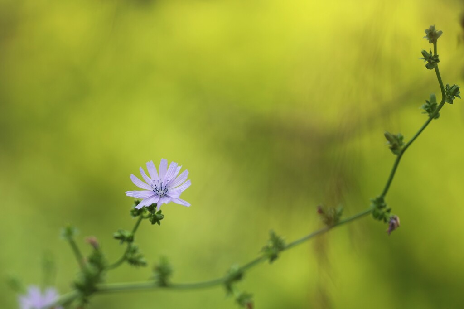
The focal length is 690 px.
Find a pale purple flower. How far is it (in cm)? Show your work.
Position in the image: (160, 185)
Edge pixels: (126, 193), (189, 179)
Size in pixels = √((189 − 126)² + (193 − 179)²) = 65 px
Actual size ≈ 3.3 cm
Distance = focal length × actual size / size in pixels = 690 × 3.3 / 65 = 35.0 cm
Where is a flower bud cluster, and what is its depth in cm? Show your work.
Position in the image: (91, 272)
Edge pixels: (81, 303), (97, 242)
Size in pixels = √((97 − 81)² + (303 − 242)²) = 63 px
Actual size ≈ 3.8 cm
Distance = focal length × actual size / size in pixels = 690 × 3.8 / 63 = 41.6 cm
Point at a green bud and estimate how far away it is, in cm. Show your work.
Position in the image: (273, 247)
Edge pixels: (269, 262), (277, 234)
Size in pixels = √((277 − 269)² + (262 − 234)²) = 29 px
Actual size ≈ 1.7 cm
Distance = focal length × actual size / size in pixels = 690 × 1.7 / 29 = 40.4 cm
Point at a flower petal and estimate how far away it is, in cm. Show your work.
Position in the image: (140, 194)
Edge pixels: (126, 194), (156, 194)
Size in pixels = 156 − 126 = 30 px
Actual size ≈ 1.5 cm
Distance = focal length × actual size / size in pixels = 690 × 1.5 / 30 = 34.5 cm
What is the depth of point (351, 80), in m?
0.484
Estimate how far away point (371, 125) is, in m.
0.495
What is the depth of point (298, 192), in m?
0.542
